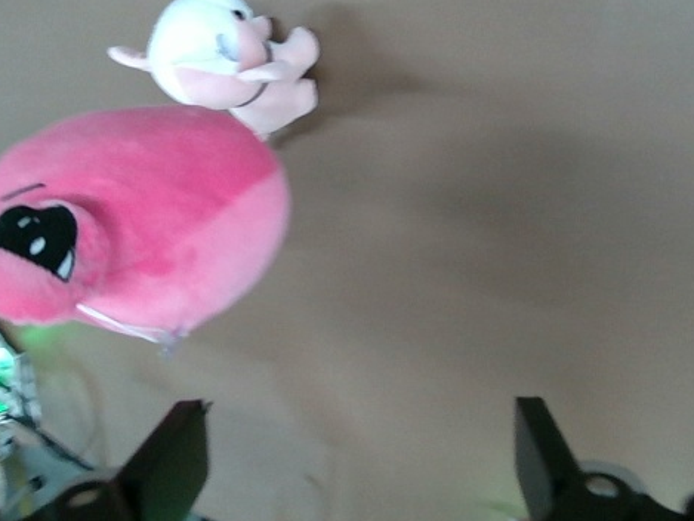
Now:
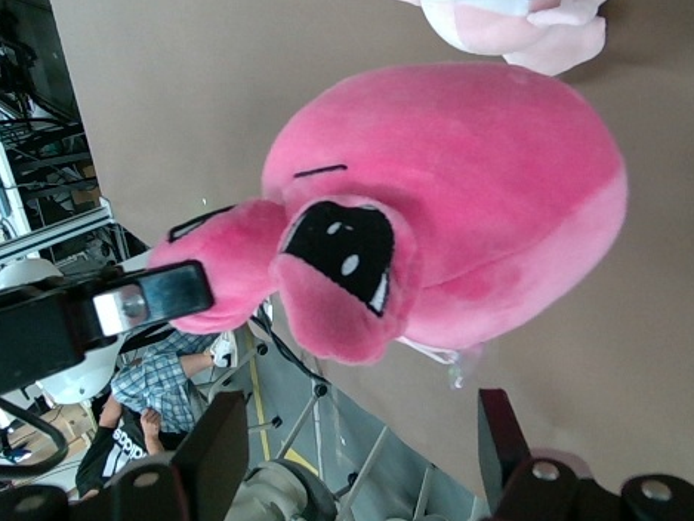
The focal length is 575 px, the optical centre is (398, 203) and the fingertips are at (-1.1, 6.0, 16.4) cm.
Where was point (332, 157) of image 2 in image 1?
[31, 179]
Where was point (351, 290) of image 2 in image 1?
[38, 262]
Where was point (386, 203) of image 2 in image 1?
[72, 202]
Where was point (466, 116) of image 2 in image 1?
[143, 139]
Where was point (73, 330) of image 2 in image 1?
out of view
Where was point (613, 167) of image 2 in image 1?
[267, 171]
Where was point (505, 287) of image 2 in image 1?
[186, 264]
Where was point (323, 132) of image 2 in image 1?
[24, 161]
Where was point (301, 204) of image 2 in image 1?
out of view
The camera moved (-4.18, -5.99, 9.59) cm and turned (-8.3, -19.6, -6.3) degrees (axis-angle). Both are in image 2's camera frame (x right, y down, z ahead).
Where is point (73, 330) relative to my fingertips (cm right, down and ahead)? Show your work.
In image 1: out of view, so can't triangulate
Depth ≈ 22.0 cm
Right of the camera ≈ -12.6 cm
Down from the camera ≈ 4.9 cm
From the fingertips = (right, down, depth) - fingertips = (-12.6, 4.9, 22.0) - (-1.1, 6.0, 16.4) = (-11.5, -1.1, 5.6) cm
Between the fingers? no
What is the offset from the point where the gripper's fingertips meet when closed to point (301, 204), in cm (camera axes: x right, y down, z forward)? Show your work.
In image 1: out of view, so can't triangulate
Depth ≈ 23.5 cm
Right of the camera = (x - centre x) · depth / focal length = (301 - 398) · 23.5 / 575 = -4.0 cm
Down from the camera = (y - centre y) · depth / focal length = (204 - 203) · 23.5 / 575 = 0.0 cm
From the fingertips = (right, down, depth) - fingertips = (-4.0, 0.0, 23.5) - (-1.1, 6.0, 16.4) = (-2.9, -6.0, 7.1) cm
Between the fingers? no
